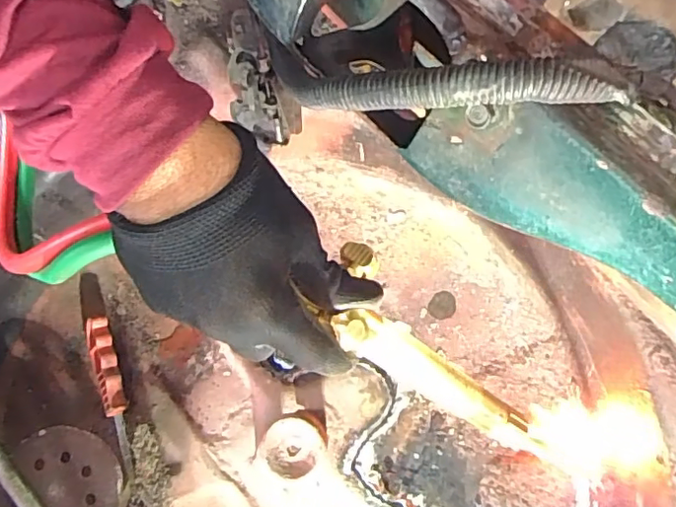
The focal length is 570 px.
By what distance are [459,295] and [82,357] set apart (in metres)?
0.384

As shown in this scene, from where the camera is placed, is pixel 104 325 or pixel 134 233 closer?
pixel 134 233

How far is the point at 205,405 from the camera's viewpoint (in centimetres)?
53.0

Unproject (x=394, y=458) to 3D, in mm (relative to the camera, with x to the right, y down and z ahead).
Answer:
(52, 192, 535)

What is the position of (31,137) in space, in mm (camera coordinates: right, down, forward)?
(-134, -50, 241)

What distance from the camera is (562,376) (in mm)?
535

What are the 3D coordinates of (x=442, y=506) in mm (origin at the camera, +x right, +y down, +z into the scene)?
(96, 234, 530)

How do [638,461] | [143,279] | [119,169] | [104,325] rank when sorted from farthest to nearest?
[104,325], [638,461], [143,279], [119,169]

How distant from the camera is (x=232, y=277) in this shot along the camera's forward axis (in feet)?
0.829

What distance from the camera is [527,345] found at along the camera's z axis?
0.554 meters

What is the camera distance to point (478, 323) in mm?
566

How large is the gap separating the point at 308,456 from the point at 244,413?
0.085 metres

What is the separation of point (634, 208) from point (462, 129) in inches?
2.66

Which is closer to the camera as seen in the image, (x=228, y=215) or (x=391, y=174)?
(x=228, y=215)

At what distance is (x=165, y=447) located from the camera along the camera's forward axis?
20.28 inches

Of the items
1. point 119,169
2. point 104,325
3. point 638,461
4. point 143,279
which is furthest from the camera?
point 104,325

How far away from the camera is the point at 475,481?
0.534 m

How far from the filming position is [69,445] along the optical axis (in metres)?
0.528

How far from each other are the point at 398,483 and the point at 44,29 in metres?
0.464

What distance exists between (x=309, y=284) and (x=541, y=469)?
0.358m

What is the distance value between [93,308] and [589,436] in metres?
0.492

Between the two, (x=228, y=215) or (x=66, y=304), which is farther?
(x=66, y=304)

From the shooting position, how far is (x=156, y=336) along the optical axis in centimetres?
57.1
